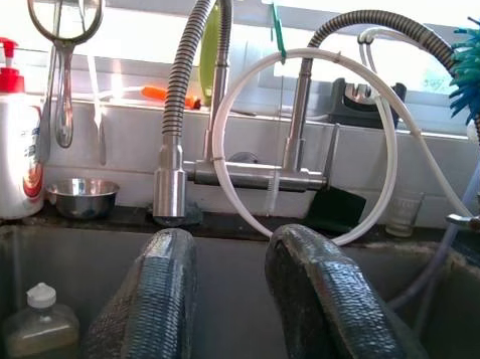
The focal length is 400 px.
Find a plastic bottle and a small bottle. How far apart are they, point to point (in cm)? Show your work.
Plastic bottle: pixel (10, 115), depth: about 41.5 cm
Small bottle: pixel (41, 334), depth: about 42.6 cm
Difference in the image plane: about 23.4 cm
Depth difference = 42.6 - 41.5 = 1.1 cm
Distance = sqrt(difference in the image plane^2 + depth difference^2) = sqrt(23.4^2 + 1.1^2) = 23.4 cm
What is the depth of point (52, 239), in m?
0.46
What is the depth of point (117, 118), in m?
0.49
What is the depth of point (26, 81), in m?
0.45
